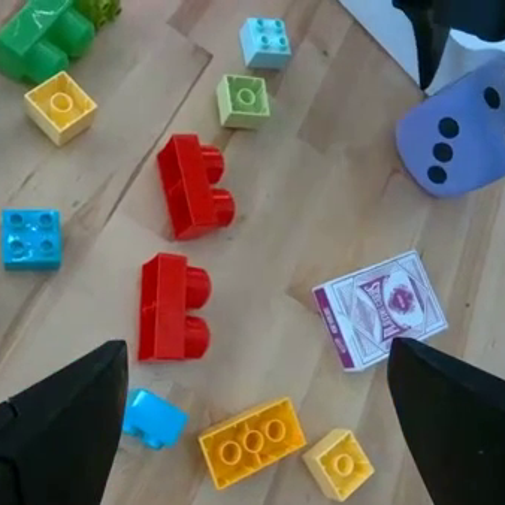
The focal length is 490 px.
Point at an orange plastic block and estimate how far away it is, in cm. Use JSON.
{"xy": [251, 440], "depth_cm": 29.5}
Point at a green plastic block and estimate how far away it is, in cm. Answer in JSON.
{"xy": [241, 90], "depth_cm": 35.2}
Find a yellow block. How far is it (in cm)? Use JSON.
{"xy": [338, 463], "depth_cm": 31.2}
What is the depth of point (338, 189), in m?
0.39
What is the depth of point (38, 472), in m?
0.07
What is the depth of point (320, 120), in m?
0.40
